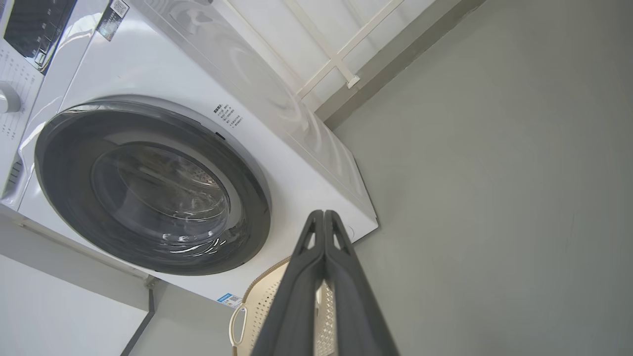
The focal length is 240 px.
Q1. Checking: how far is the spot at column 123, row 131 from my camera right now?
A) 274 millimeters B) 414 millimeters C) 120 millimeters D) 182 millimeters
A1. B)

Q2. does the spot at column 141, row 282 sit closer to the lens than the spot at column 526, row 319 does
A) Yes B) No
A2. B)

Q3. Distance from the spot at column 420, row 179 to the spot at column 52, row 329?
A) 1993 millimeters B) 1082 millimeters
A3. A)

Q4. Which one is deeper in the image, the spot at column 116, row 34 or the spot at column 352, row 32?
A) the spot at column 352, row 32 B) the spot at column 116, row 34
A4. A)

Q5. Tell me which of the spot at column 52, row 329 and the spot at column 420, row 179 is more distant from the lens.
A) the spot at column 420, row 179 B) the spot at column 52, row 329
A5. B)

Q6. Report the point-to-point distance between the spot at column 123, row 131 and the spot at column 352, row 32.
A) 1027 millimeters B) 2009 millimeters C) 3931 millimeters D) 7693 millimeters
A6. A)

